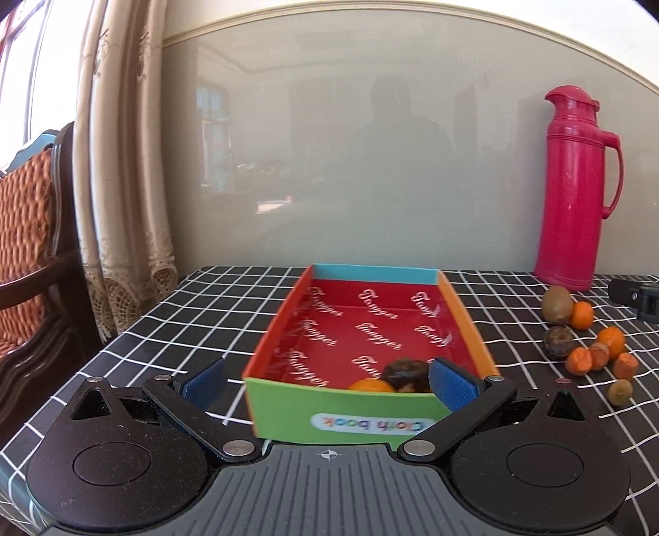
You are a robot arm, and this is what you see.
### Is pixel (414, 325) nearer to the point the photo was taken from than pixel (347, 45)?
Yes.

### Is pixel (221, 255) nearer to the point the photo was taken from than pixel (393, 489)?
No.

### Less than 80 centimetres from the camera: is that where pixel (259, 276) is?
Yes.

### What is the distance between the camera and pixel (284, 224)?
Around 59.5 centimetres.

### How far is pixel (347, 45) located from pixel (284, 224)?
Around 38.3 centimetres.

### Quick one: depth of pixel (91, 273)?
Around 48.5 centimetres.

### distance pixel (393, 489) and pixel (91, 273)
Around 66.0 centimetres.

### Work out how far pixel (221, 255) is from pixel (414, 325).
Around 44.8 centimetres.

